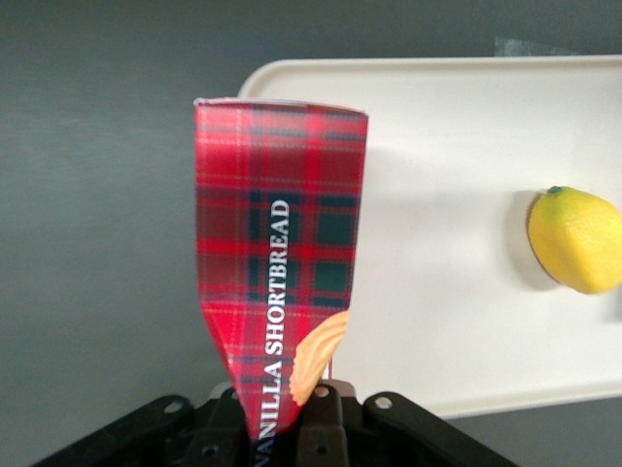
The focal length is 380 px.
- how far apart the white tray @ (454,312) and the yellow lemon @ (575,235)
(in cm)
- about 9.6 cm
